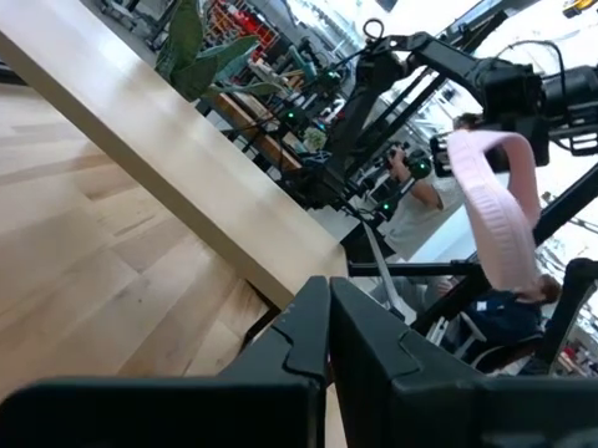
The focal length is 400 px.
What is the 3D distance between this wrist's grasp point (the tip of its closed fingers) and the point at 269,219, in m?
0.197

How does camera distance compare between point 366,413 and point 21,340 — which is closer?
point 366,413

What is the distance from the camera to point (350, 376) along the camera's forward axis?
3.16 inches

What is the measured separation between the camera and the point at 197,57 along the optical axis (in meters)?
0.531

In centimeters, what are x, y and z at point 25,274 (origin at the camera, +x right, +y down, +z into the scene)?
(-19.7, 3.6, 28.8)

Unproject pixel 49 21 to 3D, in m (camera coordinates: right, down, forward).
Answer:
(-0.167, -0.136, 0.269)

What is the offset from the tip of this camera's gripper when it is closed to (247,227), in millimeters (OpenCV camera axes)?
(-42, -18, 144)

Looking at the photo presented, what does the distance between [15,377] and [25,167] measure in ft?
0.753

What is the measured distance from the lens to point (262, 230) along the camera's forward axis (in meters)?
0.268

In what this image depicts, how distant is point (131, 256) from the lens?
0.396 meters

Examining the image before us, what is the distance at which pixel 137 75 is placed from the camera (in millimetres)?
329

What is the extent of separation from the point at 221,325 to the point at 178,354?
0.081m

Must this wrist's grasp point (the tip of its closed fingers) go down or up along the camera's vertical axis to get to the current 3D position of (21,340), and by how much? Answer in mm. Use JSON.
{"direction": "down", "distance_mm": 53}

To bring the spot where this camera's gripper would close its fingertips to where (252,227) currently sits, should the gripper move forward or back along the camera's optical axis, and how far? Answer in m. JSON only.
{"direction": "forward", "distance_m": 0.150}

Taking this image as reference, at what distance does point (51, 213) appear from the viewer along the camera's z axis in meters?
0.359

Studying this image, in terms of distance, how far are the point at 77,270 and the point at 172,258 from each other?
0.420ft

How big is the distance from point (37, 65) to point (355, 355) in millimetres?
214

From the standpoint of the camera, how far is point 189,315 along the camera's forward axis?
0.396 metres

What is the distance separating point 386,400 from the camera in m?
0.061

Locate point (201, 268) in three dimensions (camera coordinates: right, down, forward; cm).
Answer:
(-11.7, 5.3, 48.2)

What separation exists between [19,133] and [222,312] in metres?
0.280

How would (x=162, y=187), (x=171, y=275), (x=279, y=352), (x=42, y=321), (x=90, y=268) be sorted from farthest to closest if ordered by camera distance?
1. (x=171, y=275)
2. (x=90, y=268)
3. (x=42, y=321)
4. (x=162, y=187)
5. (x=279, y=352)

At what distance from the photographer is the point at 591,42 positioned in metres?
3.389

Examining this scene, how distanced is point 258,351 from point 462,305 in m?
0.829

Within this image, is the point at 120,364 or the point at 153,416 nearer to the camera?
the point at 153,416

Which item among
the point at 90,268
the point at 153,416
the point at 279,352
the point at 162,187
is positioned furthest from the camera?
the point at 90,268

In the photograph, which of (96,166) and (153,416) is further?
(96,166)
